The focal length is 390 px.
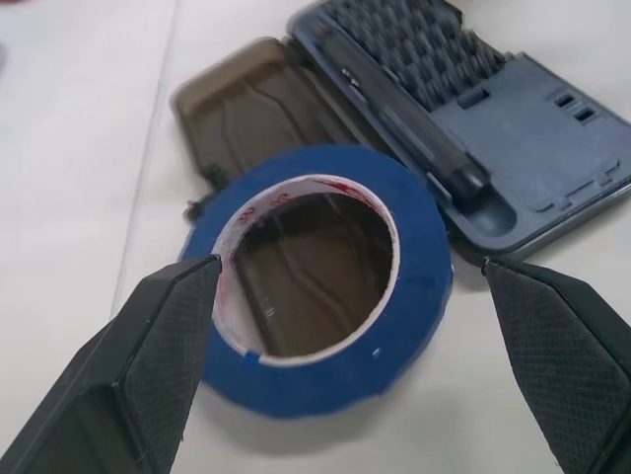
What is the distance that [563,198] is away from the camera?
0.476 feet

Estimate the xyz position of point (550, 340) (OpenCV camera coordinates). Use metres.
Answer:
(0.045, 0.020, 0.074)

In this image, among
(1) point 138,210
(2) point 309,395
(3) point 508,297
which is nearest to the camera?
(3) point 508,297

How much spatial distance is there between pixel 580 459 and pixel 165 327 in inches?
2.97

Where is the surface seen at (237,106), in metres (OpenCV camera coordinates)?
(-0.050, -0.085, 0.249)

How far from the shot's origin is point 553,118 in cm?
16.1

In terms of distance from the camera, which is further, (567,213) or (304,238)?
(304,238)

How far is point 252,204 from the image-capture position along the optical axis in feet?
0.581

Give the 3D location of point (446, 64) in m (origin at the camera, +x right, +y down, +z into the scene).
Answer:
(0.063, -0.085, 0.188)

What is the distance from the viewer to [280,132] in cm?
22.7

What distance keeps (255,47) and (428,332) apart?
216mm

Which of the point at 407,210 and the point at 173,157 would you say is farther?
the point at 173,157

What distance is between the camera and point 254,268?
7.48 inches

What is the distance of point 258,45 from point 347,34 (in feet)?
0.221

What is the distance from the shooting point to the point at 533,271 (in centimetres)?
8.3

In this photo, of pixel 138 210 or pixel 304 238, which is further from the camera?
pixel 138 210

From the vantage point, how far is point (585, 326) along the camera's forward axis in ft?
0.212

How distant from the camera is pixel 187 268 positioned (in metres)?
0.084

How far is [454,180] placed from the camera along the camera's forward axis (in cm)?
15.4

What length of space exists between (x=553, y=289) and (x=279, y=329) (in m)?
0.119

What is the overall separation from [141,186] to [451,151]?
198mm

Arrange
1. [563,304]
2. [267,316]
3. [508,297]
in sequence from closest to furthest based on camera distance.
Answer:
[563,304]
[508,297]
[267,316]
